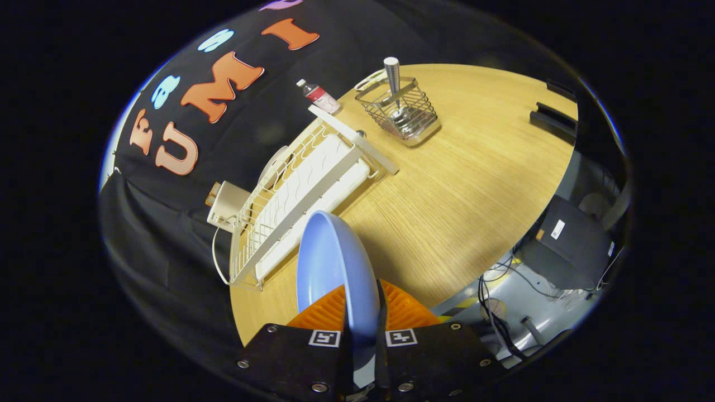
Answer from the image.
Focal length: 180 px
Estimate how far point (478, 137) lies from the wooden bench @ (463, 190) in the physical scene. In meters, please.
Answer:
0.088
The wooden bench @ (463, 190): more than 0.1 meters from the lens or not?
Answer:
yep
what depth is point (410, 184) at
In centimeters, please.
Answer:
21.3
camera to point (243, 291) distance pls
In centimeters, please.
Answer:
41.8
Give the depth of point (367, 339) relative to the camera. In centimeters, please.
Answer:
7.3
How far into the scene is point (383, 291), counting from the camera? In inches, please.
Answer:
4.4
